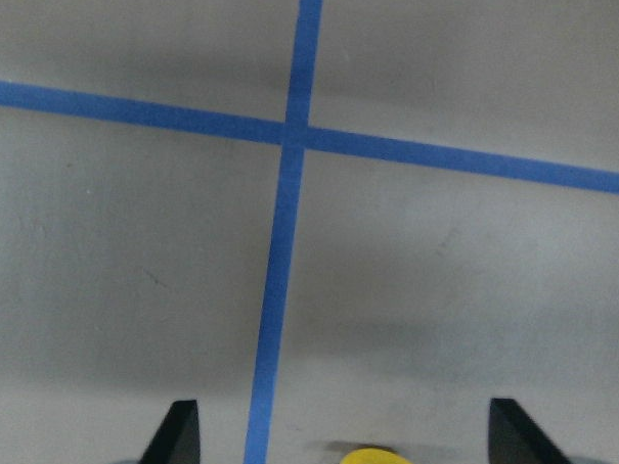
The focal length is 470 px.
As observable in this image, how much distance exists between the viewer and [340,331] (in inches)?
8.36

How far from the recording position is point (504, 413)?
134mm

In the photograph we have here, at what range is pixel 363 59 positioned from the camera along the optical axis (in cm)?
20.4

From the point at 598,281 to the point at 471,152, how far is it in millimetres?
88

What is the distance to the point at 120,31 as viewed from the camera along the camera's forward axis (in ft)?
0.64

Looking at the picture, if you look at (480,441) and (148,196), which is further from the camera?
(480,441)

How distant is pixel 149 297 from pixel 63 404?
59 millimetres

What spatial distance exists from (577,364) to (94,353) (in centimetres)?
22.1

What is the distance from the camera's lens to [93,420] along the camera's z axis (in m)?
0.20

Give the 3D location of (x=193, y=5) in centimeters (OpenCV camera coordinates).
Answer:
(-4.8, -9.4, 19.6)

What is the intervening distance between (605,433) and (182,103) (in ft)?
0.82

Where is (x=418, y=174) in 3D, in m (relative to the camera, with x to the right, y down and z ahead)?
(0.049, -0.026, 0.210)

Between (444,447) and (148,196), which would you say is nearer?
(148,196)

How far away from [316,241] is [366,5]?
10.4 cm

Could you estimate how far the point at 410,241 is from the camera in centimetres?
21.2

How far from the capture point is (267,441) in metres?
0.21

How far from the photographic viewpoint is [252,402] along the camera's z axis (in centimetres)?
21.1

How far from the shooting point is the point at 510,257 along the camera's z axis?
0.712 ft

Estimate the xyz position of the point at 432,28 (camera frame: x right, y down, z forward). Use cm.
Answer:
(5.3, -8.9, 20.6)

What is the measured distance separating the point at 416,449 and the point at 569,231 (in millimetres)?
124
